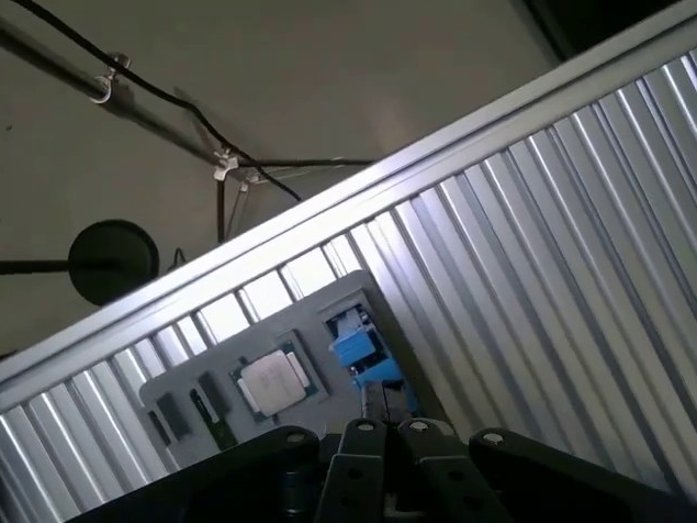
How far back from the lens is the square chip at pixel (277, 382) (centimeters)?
Around 32.7 centimeters.
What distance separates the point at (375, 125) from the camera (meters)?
It's 1.169 meters away.
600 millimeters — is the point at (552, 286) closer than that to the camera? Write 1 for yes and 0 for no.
1
